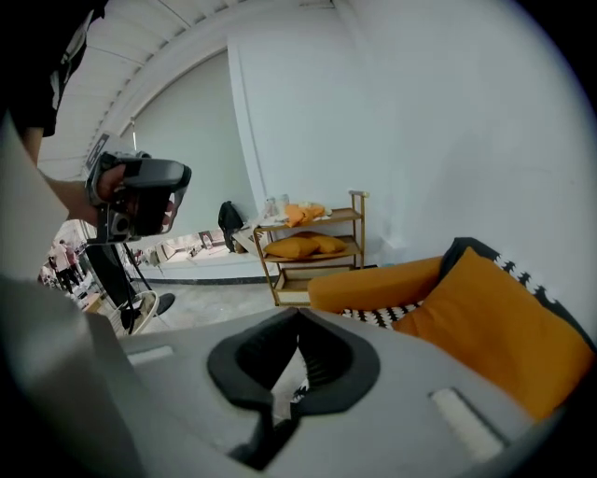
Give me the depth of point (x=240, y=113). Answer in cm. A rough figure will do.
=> 81 cm, roughly.
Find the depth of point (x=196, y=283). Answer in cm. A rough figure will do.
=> It's 149 cm away.
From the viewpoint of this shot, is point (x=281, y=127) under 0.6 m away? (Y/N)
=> N
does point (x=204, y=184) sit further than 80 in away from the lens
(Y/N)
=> N
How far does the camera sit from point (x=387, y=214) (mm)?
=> Estimated at 974 mm.
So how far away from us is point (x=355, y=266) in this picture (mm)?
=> Depth: 1126 mm.
